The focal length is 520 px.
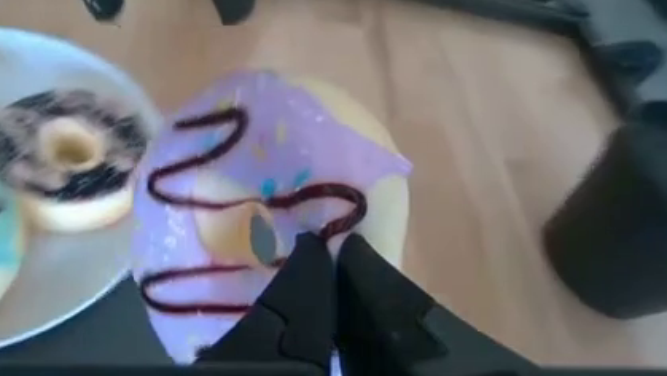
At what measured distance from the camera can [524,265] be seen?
0.352 m

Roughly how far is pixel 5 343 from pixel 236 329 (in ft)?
0.592

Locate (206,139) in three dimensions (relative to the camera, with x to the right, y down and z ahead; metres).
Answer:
(-0.034, -0.013, 0.135)

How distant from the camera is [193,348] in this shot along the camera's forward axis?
0.423 feet

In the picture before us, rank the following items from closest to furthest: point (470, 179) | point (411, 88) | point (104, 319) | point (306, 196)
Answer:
point (306, 196), point (104, 319), point (470, 179), point (411, 88)

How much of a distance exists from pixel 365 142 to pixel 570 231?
26.1 cm

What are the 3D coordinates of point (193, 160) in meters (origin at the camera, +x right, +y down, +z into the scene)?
(-0.037, -0.007, 0.134)

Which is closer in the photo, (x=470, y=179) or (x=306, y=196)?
(x=306, y=196)

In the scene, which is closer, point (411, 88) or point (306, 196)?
point (306, 196)

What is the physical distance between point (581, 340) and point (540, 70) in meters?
0.270

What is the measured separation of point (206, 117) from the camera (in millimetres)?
136

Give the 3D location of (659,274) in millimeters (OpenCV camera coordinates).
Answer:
(176, 47, 302)

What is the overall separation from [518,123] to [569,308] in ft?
0.536

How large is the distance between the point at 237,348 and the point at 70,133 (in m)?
0.224

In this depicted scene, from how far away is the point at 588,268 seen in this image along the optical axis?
1.096 feet

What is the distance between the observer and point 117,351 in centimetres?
22.6

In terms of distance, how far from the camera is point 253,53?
0.383 meters

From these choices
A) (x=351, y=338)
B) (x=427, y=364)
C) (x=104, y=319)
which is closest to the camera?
(x=427, y=364)

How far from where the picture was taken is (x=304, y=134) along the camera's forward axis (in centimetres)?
12.8

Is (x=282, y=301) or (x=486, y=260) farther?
(x=486, y=260)

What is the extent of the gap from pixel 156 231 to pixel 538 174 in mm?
344

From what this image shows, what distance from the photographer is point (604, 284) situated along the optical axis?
13.06 inches

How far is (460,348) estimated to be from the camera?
0.065 metres
